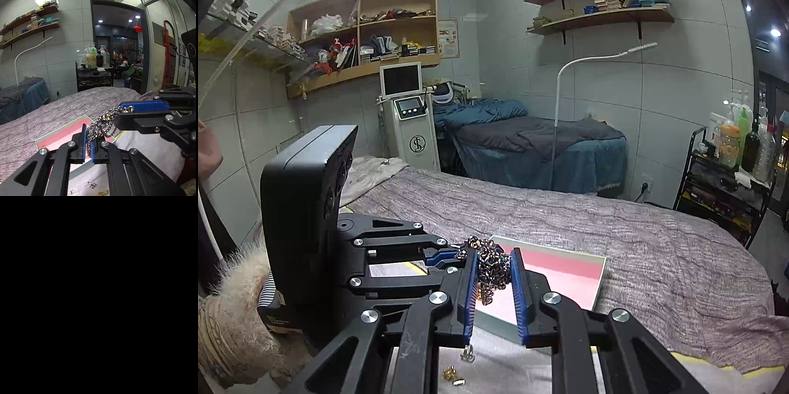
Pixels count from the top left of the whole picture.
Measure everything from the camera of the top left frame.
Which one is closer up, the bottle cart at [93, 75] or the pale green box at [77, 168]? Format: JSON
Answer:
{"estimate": "pale green box"}
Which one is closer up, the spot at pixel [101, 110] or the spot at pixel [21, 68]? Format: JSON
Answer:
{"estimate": "spot at pixel [101, 110]"}
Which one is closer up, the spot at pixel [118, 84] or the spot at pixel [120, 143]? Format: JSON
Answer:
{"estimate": "spot at pixel [120, 143]"}
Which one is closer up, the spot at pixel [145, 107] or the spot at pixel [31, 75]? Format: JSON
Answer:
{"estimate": "spot at pixel [145, 107]"}
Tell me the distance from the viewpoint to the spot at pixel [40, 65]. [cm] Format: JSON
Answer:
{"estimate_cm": 117.3}
